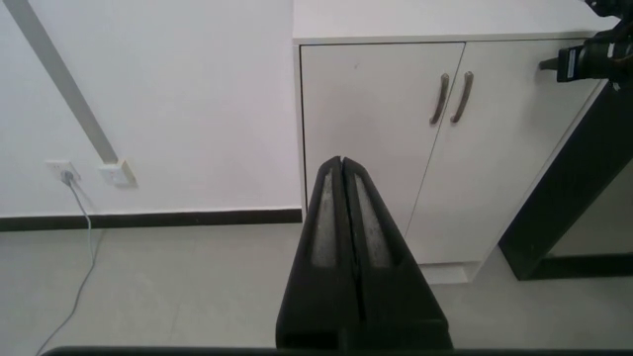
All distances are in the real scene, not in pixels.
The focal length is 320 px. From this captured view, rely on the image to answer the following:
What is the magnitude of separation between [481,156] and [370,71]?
300mm

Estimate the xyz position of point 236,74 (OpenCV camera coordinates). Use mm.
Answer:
(-188, -257, 775)

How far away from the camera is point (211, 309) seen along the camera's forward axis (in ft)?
3.131

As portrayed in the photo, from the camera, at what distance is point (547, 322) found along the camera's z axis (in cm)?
93.7

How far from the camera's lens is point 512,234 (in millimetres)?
1002

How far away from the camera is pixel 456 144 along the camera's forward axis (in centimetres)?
60.2

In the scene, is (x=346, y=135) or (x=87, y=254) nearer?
(x=346, y=135)

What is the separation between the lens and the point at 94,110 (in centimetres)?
82.5

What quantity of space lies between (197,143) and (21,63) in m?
0.418

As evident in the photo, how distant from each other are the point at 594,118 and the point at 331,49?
62.3 centimetres

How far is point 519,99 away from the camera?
53.9cm

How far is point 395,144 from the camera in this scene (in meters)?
0.592

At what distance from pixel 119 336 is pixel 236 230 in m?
0.447

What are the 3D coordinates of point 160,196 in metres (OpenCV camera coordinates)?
(-0.503, 0.047, 1.053)

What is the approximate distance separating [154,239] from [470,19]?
43.29 inches

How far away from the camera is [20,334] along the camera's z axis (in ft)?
2.995

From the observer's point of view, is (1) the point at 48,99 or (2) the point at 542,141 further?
(1) the point at 48,99

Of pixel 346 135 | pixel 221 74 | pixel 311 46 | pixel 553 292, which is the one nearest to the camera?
pixel 311 46

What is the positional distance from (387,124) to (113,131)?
29.14 inches

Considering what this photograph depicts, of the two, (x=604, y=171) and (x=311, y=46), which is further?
(x=604, y=171)

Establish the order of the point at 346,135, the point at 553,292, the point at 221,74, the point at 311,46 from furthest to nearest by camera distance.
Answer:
the point at 553,292 → the point at 221,74 → the point at 346,135 → the point at 311,46

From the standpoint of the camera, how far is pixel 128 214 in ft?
3.608

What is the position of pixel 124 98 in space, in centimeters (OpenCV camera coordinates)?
(-47.7, -20.8, 80.5)
